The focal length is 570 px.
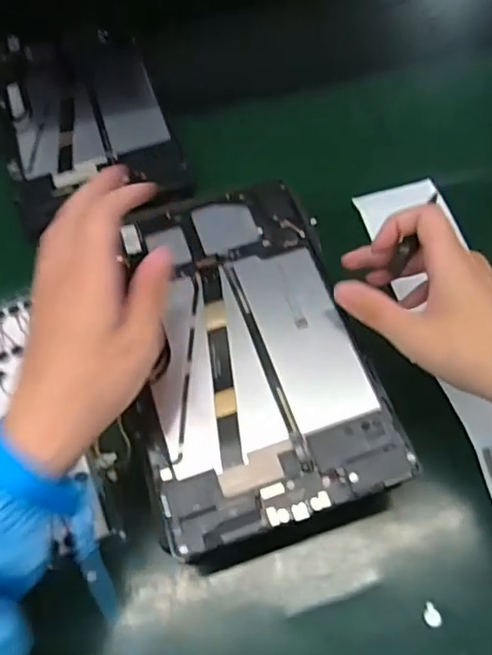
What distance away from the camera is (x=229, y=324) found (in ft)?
1.252

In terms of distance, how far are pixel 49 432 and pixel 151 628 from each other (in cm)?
15.0

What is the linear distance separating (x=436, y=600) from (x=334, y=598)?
62 millimetres

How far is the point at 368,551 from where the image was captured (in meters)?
0.357

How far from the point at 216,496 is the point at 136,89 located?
39.6 cm

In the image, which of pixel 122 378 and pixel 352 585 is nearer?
pixel 122 378

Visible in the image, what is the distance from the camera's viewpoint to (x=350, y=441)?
334 mm

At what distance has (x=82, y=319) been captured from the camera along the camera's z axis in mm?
296

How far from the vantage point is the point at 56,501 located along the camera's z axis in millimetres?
286

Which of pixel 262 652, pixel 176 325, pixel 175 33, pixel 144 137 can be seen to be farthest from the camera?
pixel 175 33

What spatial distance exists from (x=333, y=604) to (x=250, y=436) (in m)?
0.115

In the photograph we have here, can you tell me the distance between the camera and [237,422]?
1.145ft

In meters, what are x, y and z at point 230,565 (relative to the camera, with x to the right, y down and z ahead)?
(-0.010, 0.151, 0.356)

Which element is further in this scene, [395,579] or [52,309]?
[395,579]

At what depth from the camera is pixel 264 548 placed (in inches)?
14.09

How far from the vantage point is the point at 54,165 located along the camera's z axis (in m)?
0.515

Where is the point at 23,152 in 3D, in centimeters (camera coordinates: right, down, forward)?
(-19.9, -15.6, 52.7)

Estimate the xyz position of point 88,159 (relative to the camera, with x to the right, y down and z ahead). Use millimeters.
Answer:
(-138, -147, 516)

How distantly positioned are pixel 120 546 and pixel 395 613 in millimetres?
177

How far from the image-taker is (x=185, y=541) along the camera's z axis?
0.315 m

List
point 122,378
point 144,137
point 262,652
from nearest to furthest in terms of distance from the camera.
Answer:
point 122,378
point 262,652
point 144,137

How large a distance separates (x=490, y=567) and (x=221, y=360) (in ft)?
0.694

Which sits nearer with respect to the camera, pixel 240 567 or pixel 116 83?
pixel 240 567
